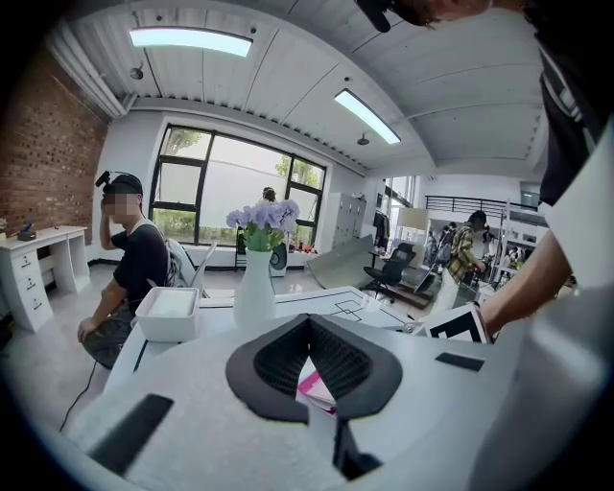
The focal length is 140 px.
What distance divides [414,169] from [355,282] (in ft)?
9.175

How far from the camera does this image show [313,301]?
0.508 metres

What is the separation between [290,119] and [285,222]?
284.7cm

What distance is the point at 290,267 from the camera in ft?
10.222

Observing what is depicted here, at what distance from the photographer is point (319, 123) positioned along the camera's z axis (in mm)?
2133

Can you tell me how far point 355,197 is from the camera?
3.272 m

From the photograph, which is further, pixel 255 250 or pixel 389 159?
pixel 389 159

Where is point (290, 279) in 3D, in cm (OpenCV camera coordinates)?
(-30.9, 69.8, 264.7)

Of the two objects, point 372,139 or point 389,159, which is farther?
point 389,159

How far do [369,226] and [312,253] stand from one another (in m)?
1.698

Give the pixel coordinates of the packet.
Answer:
(315,385)

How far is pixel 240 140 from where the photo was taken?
2336 millimetres

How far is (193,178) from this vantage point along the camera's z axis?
2.085 meters

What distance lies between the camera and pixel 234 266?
2487 mm

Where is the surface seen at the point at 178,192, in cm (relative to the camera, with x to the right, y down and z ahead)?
(-226.9, -89.0, 200.5)

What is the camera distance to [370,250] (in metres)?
3.418

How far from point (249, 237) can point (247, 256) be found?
4.6cm

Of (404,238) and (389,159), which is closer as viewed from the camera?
(389,159)
